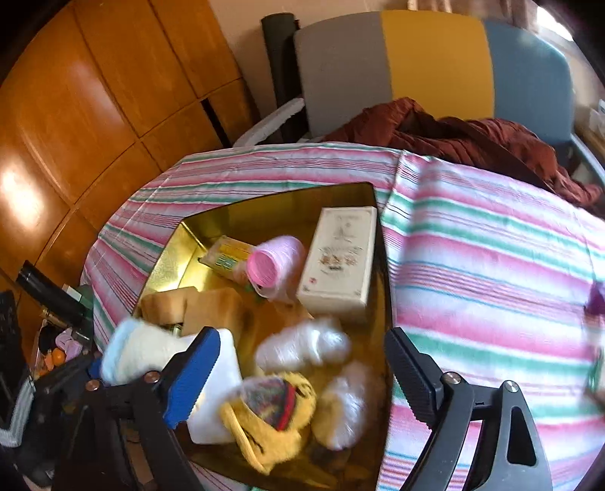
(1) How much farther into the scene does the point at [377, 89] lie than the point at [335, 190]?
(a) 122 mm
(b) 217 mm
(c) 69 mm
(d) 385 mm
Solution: d
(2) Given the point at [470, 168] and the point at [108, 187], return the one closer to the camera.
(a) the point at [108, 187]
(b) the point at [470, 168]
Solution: b
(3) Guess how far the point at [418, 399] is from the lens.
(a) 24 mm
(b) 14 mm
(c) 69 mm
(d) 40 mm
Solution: c
